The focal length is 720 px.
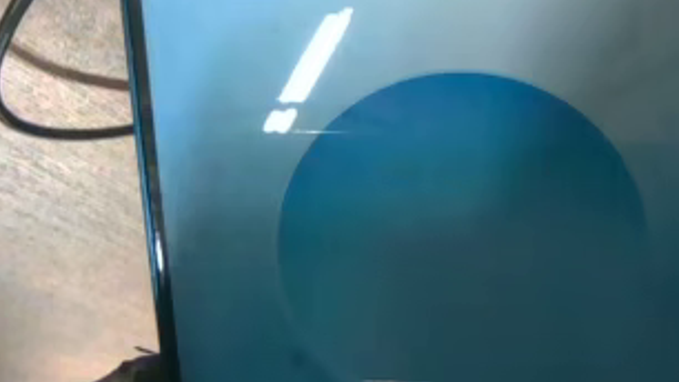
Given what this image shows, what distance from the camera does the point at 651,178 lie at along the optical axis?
77 mm

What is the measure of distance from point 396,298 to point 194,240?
2.5 centimetres

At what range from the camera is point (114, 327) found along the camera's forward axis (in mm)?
460

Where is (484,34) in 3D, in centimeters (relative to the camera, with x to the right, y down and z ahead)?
(1.6, -1.7, 7.6)

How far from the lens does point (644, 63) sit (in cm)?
7.3

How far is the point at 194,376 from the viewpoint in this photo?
0.323ft

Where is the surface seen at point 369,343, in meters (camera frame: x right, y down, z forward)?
(0.004, 0.019, 0.093)

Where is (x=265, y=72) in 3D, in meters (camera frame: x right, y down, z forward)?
(-0.008, -0.013, 0.084)

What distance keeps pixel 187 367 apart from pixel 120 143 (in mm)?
250

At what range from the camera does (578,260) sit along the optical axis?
0.272 feet

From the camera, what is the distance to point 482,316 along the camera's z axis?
0.290 feet

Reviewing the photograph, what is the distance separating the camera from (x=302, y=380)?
3.78 inches

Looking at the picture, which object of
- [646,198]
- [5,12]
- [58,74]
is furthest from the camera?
[58,74]

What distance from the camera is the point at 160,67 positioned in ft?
0.284

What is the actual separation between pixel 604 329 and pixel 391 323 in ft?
0.086

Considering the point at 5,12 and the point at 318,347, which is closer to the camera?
the point at 318,347

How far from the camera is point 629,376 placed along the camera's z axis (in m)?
0.086

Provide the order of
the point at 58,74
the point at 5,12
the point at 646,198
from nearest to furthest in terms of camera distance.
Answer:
the point at 646,198, the point at 5,12, the point at 58,74

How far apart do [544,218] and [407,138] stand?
19mm

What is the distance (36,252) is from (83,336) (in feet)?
0.320

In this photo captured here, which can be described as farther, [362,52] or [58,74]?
[58,74]

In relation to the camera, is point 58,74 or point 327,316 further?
point 58,74

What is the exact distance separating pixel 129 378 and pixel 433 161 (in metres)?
0.044
